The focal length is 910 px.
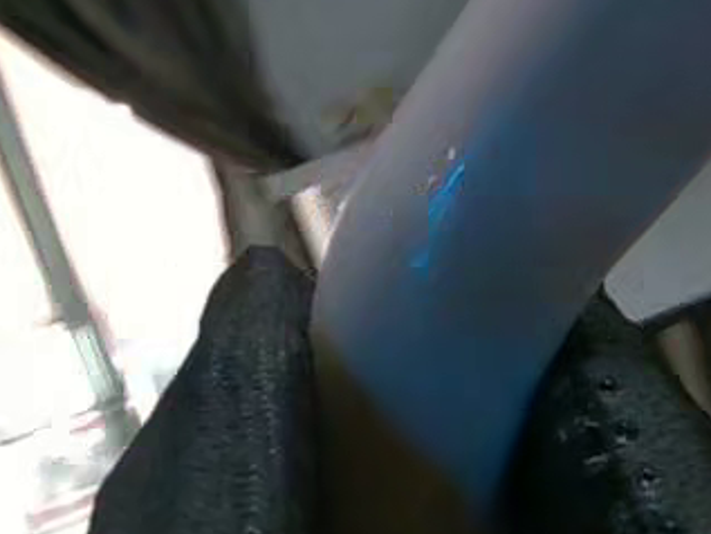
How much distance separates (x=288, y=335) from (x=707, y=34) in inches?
1.48

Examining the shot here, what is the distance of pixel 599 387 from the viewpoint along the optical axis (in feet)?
0.21

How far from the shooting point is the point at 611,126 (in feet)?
0.22

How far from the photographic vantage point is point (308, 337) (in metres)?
0.07

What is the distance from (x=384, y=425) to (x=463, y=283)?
1.4cm

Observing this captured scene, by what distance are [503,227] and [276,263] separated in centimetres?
2.4

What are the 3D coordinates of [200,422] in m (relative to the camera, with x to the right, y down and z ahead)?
(-0.011, 0.011, 0.063)

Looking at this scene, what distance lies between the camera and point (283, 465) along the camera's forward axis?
6.1 cm

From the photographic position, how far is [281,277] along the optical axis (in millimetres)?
78

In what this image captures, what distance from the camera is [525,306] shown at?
0.07m

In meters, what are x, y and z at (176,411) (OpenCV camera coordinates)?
(-0.013, 0.010, 0.065)

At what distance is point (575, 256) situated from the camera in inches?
2.73

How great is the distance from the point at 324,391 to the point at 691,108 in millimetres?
36

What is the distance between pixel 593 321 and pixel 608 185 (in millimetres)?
14

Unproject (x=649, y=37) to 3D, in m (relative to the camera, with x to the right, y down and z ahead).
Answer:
(0.020, -0.016, 0.063)

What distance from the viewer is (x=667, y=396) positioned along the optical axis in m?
0.07

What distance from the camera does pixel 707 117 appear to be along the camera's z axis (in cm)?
6.9
